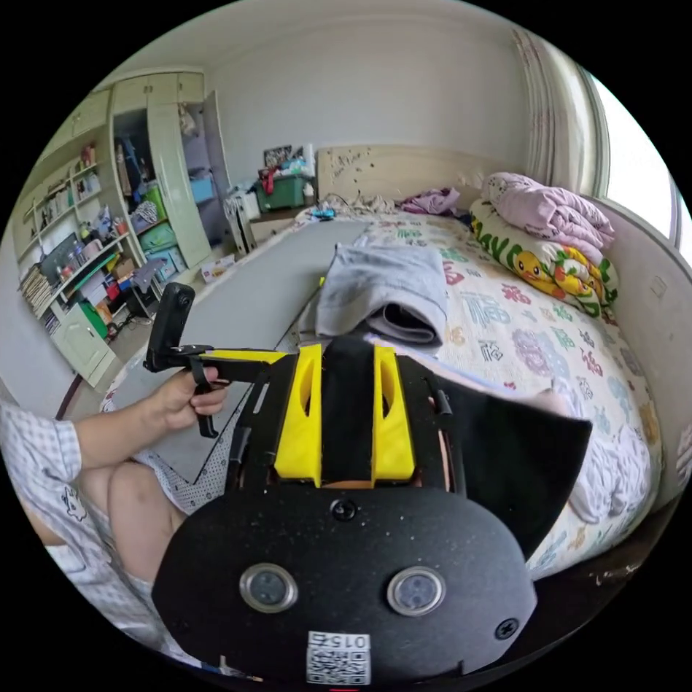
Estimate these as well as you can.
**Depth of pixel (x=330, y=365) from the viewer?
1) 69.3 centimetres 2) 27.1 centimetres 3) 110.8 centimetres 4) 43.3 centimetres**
2) 27.1 centimetres

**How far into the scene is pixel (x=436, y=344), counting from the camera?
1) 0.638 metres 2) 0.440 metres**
2) 0.440 metres

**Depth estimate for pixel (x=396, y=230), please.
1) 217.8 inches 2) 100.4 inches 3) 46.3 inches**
3) 46.3 inches

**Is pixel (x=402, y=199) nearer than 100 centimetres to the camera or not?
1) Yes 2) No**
2) No

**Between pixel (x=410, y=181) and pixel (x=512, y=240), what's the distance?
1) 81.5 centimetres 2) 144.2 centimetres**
2) 144.2 centimetres

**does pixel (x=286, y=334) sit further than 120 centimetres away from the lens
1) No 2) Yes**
1) No

